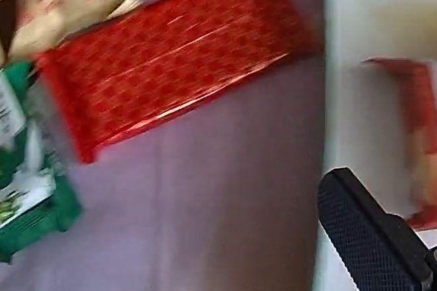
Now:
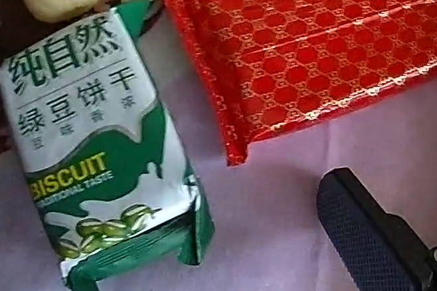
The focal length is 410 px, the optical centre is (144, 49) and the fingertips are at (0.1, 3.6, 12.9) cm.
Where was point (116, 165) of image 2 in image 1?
[1, 168]
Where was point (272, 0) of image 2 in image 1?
[109, 46]
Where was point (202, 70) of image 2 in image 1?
[62, 103]
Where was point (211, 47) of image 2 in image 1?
[68, 87]
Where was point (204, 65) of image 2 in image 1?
[64, 100]
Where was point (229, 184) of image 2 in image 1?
[91, 179]
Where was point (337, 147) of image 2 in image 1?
[170, 143]
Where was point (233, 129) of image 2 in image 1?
[85, 140]
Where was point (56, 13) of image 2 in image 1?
out of view
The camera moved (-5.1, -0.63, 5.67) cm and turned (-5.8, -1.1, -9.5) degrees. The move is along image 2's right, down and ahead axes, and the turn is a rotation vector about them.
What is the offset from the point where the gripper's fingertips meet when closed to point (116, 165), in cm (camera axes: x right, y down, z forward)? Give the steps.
Match in image 1: (1, 168)
Lens distortion: too large to triangulate
Estimated depth ≈ 9.6 cm
Right of the camera = (x − centre x) × depth ÷ focal length = (116 − 144) × 9.6 ÷ 410 = -0.7 cm
Down from the camera = (y − centre y) × depth ÷ focal length = (165 − 49) × 9.6 ÷ 410 = 2.7 cm
Offset = (right, down, depth) − fingertips = (-0.7, 2.7, 9.6) − (0.1, 3.6, 12.9) = (-0.8, -0.9, -3.3) cm
Would closing now pinch that exact spot? maybe
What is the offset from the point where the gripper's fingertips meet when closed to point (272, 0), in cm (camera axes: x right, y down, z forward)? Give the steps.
Match in image 1: (109, 46)
Lens distortion: small
Corrected for the turn = (109, 46) rotated by (5.8, 1.1, 9.5) degrees = (121, -1)
Parallax in x = 121 − 272 = -151 px
Pixels from centre = 121 − 144 = -23 px
Depth = (focal length × move right − pixels from centre × move ahead) ÷ parallax = (410 × (-5.1) − (-23) × 5.67) ÷ (-151) = (-2091 − (-130.41)) ÷ (-151) = -1960.59 ÷ (-151) = 13.0 cm
Right of the camera = (x − centre x) × depth ÷ focal length = (272 − 144) × 13.0 ÷ 410 = 4.1 cm
Down from the camera = (y − centre y) × depth ÷ focal length = (0 − 49) × 13.0 ÷ 410 = -1.6 cm
Offset = (right, down, depth) − fingertips = (4.1, -1.6, 13.0) − (0.1, 3.6, 12.9) = (4.0, -5.2, 0.1) cm
Would closing now pinch that exact spot? no
